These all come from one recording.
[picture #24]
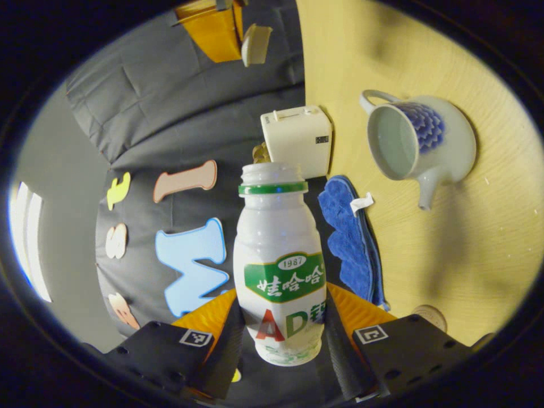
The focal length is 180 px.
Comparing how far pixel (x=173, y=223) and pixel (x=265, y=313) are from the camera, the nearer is pixel (x=265, y=313).
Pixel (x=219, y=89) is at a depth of 28.8 in.
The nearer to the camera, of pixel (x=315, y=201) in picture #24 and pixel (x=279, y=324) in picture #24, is pixel (x=279, y=324) in picture #24.
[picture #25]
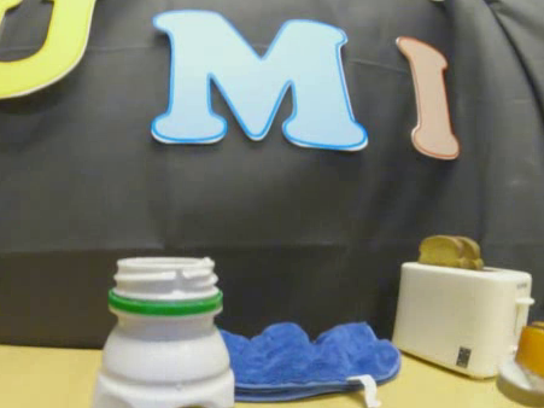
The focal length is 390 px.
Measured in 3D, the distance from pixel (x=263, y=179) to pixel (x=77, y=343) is 17.5 in.
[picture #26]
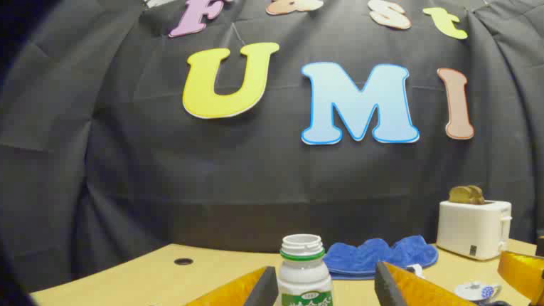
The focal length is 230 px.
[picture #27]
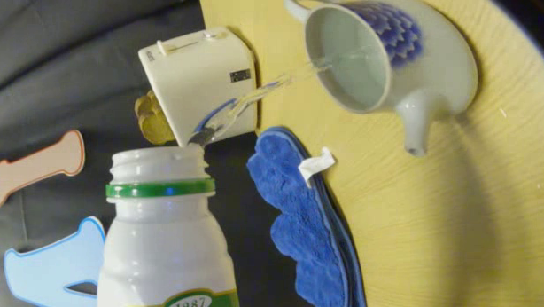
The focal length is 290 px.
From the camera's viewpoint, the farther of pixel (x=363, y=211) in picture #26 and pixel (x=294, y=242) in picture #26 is pixel (x=363, y=211) in picture #26.
